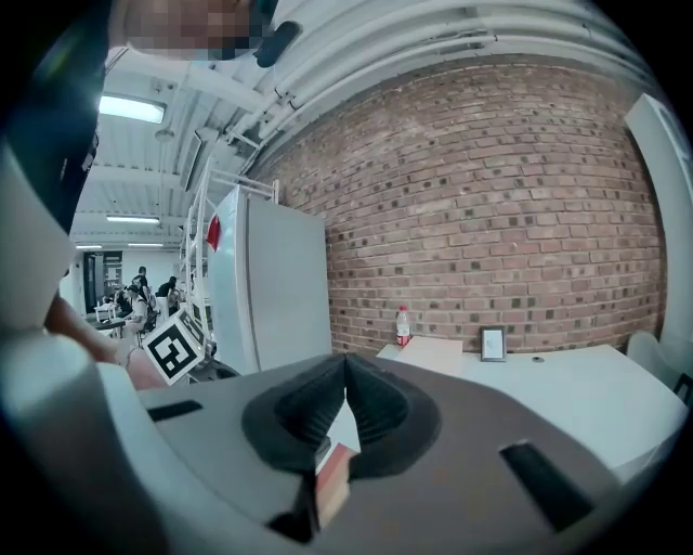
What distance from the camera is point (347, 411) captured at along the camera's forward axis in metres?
0.40

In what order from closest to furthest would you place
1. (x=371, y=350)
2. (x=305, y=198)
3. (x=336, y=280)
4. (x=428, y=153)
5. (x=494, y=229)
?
(x=494, y=229), (x=428, y=153), (x=371, y=350), (x=336, y=280), (x=305, y=198)

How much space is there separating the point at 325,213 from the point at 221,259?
0.71 metres

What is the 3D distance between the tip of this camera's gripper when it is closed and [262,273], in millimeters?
638

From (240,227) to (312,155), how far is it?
97.3cm

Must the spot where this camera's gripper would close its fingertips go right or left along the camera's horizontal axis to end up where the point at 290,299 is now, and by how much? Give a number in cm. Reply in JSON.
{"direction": "left", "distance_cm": 26.1}

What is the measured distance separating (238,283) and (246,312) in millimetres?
118

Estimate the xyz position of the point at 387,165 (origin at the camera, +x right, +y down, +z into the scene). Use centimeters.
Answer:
(23.3, -61.3, 81.7)

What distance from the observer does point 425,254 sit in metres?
0.74

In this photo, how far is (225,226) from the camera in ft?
1.95

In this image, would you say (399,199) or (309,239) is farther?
(309,239)

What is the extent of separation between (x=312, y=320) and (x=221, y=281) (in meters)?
0.50

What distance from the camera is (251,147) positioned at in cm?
136.4

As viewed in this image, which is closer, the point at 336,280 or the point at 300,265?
the point at 300,265

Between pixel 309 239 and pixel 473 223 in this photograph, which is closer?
pixel 473 223

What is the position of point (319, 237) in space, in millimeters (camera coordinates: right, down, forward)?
(-158, -210, 959)

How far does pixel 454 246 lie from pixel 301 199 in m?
1.11

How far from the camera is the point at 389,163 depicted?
809mm

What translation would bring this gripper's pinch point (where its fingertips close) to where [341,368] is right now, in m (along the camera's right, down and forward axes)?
(0.004, 0.009, -0.009)

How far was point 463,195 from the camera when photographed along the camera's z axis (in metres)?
0.62

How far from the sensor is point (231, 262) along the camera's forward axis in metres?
0.56

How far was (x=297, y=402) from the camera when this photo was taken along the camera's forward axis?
0.06m

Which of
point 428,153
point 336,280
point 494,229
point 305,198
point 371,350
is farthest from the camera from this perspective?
point 305,198

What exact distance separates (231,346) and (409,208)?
1094 mm

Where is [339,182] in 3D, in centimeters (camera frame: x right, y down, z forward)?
(-4.5, -59.9, 100.1)

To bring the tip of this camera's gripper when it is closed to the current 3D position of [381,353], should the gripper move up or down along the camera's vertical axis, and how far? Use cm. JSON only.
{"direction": "down", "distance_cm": 34.7}

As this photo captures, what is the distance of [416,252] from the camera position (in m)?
0.76
